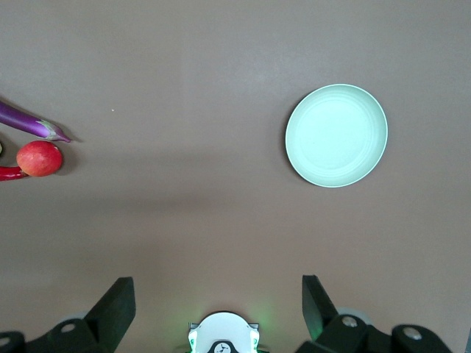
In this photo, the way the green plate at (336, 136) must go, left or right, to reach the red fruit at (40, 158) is left.
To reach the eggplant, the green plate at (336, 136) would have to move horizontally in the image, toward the left.
